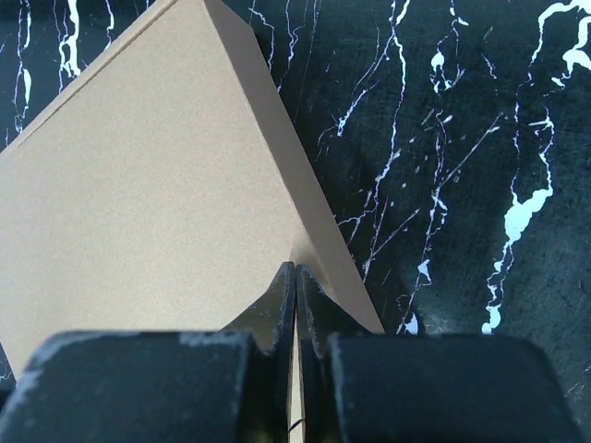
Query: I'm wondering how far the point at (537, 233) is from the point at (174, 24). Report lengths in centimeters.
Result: About 18.9 centimeters.
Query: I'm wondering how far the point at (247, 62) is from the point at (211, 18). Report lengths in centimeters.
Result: About 2.6 centimeters.
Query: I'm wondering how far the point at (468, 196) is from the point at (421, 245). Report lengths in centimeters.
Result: About 3.4 centimeters.
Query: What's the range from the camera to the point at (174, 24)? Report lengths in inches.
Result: About 6.1 inches.
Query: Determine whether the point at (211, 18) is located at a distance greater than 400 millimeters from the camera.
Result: No.
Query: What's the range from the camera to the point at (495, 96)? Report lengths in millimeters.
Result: About 168 millimeters.
